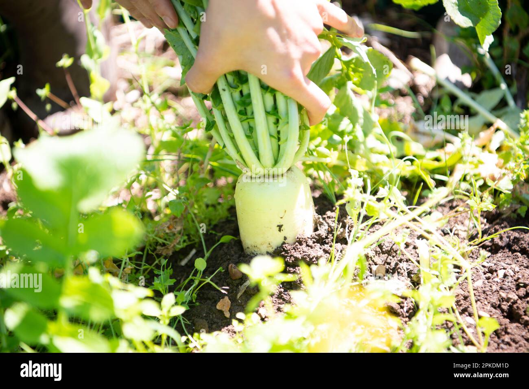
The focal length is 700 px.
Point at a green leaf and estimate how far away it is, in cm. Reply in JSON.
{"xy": [83, 164], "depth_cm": 49.5}
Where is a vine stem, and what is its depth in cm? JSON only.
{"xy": [461, 96], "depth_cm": 91.7}
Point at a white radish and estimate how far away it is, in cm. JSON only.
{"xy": [273, 210], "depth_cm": 70.3}
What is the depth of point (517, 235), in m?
0.729
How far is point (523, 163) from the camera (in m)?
0.743
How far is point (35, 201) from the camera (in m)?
0.500
